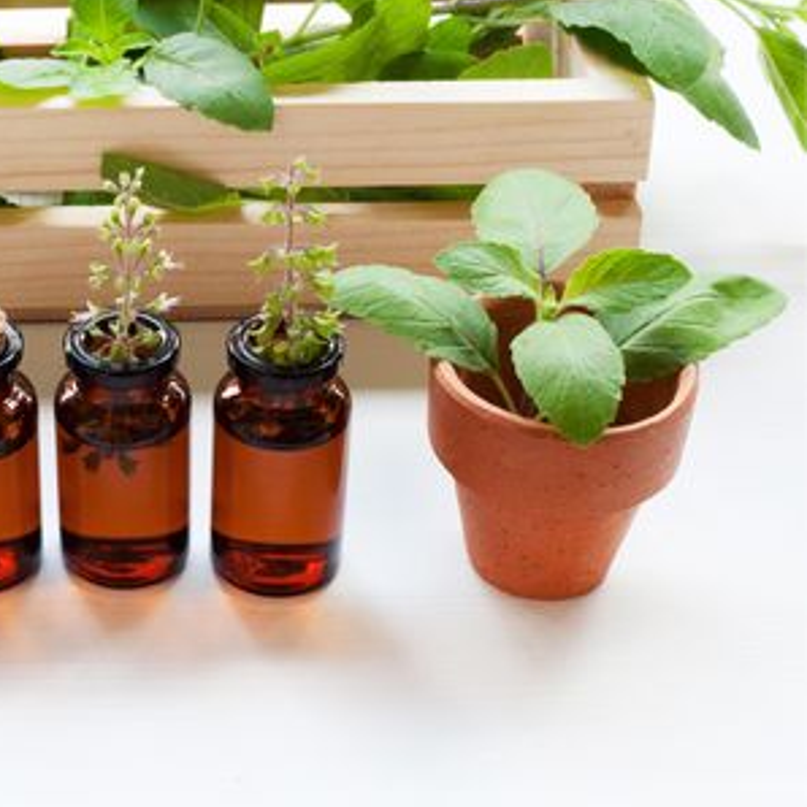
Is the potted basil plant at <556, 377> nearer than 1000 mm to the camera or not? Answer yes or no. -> Yes.
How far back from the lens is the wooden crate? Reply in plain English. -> I'd estimate 1001 mm.
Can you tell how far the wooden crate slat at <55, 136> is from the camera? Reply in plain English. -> I'd estimate 996 mm.
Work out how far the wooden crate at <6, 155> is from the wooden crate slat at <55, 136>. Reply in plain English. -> Close to 16 mm.
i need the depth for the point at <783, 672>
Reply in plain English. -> It's about 913 mm away.
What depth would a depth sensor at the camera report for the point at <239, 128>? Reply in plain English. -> That's 978 mm.
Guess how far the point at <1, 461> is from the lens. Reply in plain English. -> The point at <1, 461> sits about 914 mm away.
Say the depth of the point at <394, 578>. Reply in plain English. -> It's about 949 mm away.
